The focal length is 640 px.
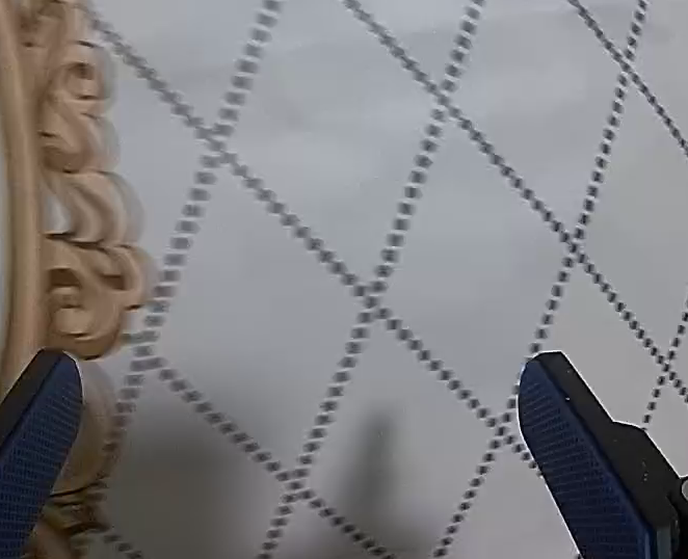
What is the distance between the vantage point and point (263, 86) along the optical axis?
0.172m

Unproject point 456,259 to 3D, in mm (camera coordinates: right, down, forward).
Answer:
(33, -6, 189)

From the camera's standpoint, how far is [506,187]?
0.616 feet

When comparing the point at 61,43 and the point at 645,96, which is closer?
the point at 61,43

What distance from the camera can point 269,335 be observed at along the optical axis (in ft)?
0.601

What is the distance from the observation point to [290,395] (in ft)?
0.614

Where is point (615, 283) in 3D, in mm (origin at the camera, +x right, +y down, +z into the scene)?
(90, 3, 199)

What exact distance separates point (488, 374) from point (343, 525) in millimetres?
66

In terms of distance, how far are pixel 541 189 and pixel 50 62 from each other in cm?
15.1

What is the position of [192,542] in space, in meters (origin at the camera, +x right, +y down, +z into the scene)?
(-0.046, 0.086, 0.190)

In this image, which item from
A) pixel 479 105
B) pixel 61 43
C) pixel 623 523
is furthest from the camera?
pixel 479 105

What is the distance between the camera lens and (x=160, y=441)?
0.183 metres

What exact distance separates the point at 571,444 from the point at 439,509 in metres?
0.124

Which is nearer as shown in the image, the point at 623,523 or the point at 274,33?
the point at 623,523

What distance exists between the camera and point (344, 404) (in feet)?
0.624

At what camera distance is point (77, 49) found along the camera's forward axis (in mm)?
161

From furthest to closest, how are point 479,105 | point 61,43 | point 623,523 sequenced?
point 479,105
point 61,43
point 623,523

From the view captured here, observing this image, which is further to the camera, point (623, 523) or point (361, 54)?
point (361, 54)

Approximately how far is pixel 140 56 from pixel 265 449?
0.120m

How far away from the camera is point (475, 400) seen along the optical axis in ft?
0.646

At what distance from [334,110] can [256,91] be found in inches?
0.89

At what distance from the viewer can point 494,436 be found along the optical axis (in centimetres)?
20.0

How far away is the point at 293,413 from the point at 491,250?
0.249 ft
